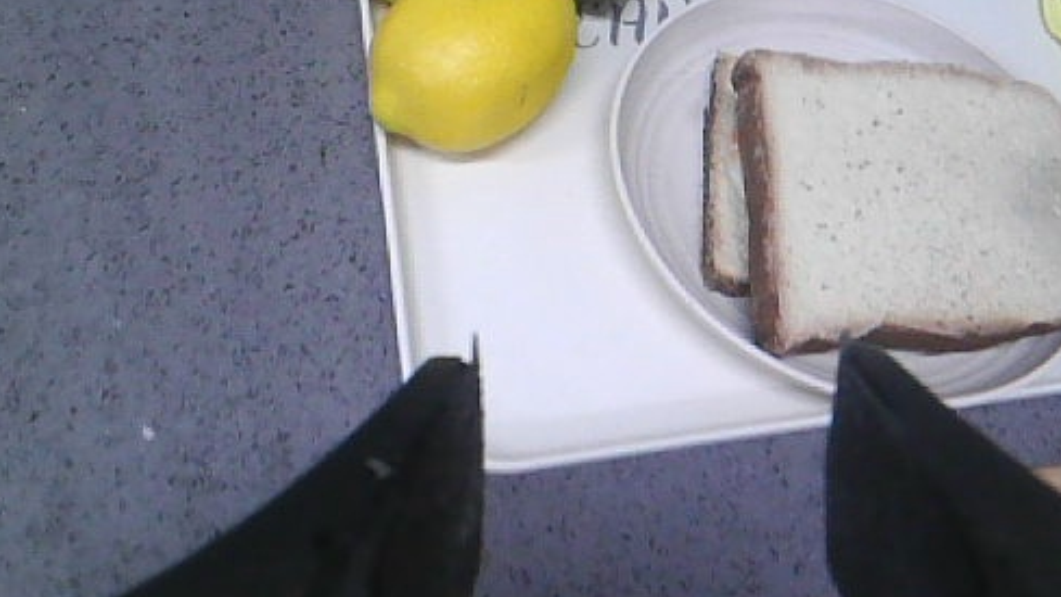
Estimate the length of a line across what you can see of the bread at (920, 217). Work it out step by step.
True span ≈ 10.6 cm
Endpoints: (915, 63), (925, 349)
Span in the image = sqrt((925 - 915)^2 + (349 - 63)^2) = 286 px
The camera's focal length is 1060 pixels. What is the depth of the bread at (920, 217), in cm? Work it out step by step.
Depth = focal length * true span / span in the image = 1060 * 10.6 / 286 = 39.3 cm
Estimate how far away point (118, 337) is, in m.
0.336
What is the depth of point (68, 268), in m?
0.345
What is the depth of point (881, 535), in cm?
9.9
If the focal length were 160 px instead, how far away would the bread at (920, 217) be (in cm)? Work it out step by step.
Depth = focal length * true span / span in the image = 160 * 10.6 / 286 = 5.9 cm
